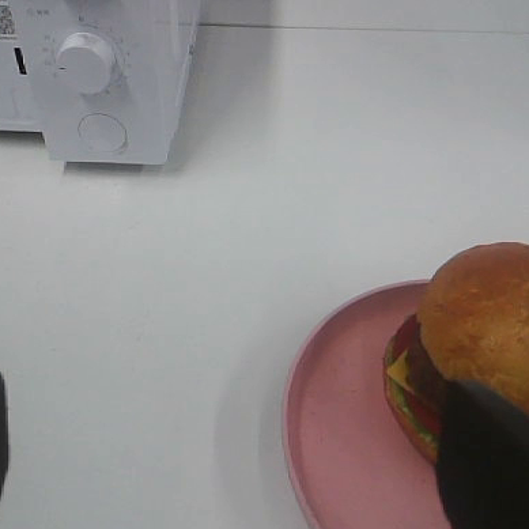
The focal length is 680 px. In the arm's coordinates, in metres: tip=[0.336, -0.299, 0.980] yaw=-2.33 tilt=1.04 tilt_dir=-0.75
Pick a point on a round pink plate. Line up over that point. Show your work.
Round pink plate: pixel (339, 408)
Where the gripper would land: below the picture
Error right in the picture: about 0.064 m
Error up in the picture: about 0.111 m
Picture right, in the arm's axes = (cos(yaw), sin(yaw)) = (cos(-2.33), sin(-2.33)) = (-0.688, -0.725)
Picture up, in the arm's axes = (-sin(yaw), cos(yaw)) = (0.725, -0.688)
Move = error right * picture right + error up * picture up = 0.064 * (-0.688, -0.725) + 0.111 * (0.725, -0.688) = (0.036, -0.123) m
Target = tip + move = (0.336, -0.299) + (0.036, -0.123) = (0.372, -0.422) m
Length of the move = sqrt(0.036^2 + (-0.123)^2) = 0.128 m
Lined up before the move (within 0.02 m)? 0.128 >= 0.02, so no
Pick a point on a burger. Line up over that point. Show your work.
Burger: pixel (522, 332)
Where the gripper would land: below the picture
Error right in the picture: about 0.115 m
Error up in the picture: about 0.088 m
Picture right, in the arm's axes = (cos(yaw), sin(yaw)) = (cos(-2.33), sin(-2.33)) = (-0.688, -0.725)
Picture up, in the arm's axes = (-sin(yaw), cos(yaw)) = (0.725, -0.688)
Move = error right * picture right + error up * picture up = 0.115 * (-0.688, -0.725) + 0.088 * (0.725, -0.688) = (-0.015, -0.144) m
Target = tip + move = (0.336, -0.299) + (-0.015, -0.144) = (0.321, -0.443) m
Length of the move = sqrt((-0.015)^2 + (-0.144)^2) = 0.145 m
Lined up before the move (within 0.02 m)? 0.145 >= 0.02, so no
